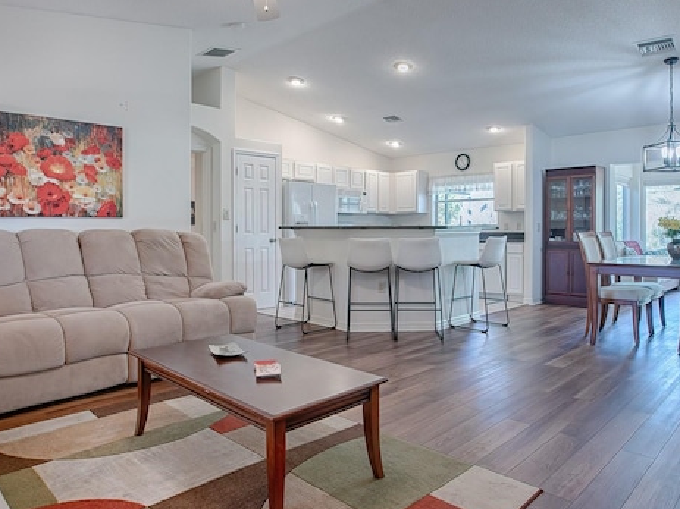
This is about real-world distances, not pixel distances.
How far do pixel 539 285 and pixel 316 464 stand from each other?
5482mm

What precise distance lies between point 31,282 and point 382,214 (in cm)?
590

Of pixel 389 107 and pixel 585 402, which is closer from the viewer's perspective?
pixel 585 402

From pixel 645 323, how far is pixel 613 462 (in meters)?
3.98

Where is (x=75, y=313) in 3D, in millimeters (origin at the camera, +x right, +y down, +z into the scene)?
(-1644, 364, 3241)

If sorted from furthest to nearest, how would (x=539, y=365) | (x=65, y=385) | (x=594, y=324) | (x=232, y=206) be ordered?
1. (x=232, y=206)
2. (x=594, y=324)
3. (x=539, y=365)
4. (x=65, y=385)

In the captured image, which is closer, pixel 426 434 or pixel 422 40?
pixel 426 434

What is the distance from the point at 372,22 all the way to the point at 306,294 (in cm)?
285

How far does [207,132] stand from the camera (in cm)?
583

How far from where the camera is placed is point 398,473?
2.18 m

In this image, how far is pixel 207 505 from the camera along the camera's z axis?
196 centimetres

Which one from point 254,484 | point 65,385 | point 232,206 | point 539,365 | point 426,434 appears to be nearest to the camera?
point 254,484

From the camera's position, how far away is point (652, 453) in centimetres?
232

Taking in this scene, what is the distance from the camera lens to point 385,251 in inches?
187

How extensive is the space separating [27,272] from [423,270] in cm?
315

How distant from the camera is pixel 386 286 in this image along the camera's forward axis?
5144 millimetres

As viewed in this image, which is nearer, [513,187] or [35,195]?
[35,195]

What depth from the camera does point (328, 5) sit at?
4270 millimetres

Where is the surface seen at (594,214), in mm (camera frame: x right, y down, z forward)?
(3355, -524, 6525)

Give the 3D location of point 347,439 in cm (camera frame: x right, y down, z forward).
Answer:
(4, 92, 256)

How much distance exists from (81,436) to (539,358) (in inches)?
127

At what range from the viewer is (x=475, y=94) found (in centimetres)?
589

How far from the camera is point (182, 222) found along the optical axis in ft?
15.9
